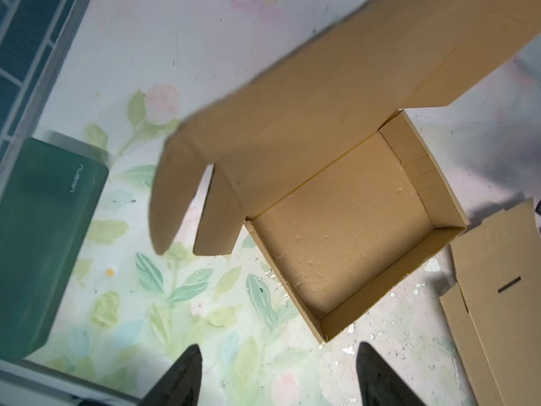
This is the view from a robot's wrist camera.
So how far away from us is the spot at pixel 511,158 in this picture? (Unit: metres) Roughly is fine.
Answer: 0.30 metres
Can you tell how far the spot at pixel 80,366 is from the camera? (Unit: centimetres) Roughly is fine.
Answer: 24 centimetres
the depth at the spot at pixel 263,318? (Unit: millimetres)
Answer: 259 millimetres
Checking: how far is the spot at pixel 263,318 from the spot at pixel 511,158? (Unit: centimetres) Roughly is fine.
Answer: 38 centimetres
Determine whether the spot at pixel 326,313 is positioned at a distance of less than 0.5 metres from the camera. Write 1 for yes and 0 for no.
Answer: 1
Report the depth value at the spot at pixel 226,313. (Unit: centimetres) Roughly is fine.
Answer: 26 centimetres
